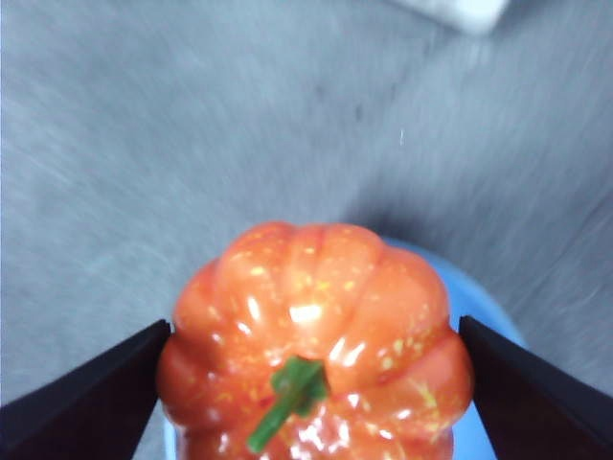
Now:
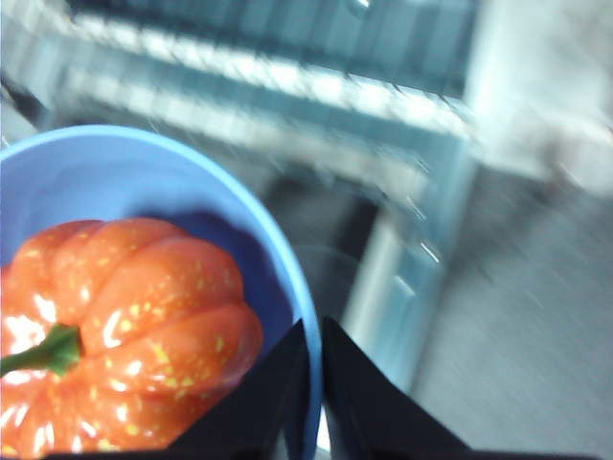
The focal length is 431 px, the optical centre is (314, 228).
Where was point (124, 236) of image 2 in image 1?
moved
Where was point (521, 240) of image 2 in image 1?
[406, 81]
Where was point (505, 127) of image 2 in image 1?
out of view
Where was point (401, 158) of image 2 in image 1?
out of view
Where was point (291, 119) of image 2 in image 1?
out of view
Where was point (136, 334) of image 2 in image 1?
moved
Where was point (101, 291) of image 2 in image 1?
moved
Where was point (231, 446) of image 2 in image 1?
on the gripper
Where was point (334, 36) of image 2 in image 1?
out of view
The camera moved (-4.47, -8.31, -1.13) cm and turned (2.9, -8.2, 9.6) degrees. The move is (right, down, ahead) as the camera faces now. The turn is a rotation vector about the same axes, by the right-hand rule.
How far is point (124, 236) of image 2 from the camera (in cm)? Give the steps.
In image 1: it moved, so can't triangulate
Depth ≈ 12.0 cm
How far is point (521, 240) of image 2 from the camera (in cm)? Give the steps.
In image 1: (406, 81)
Lens distortion: small
With the camera's turn undone = (406, 81) rotated by (-2.9, 8.2, -9.6) degrees = (445, 81)
Shift in y = 81 - 240 = -159 px
Pixels from centre = 81 - 228 = -147 px
Depth = (focal length · move down - pixels from centre · move ahead) / shift = (431 · (-8.31) - (-147) · (-1.13)) / (-159) = (-3581.61 - 166.11) / (-159) = -3747.72 / (-159) = 23.6 cm
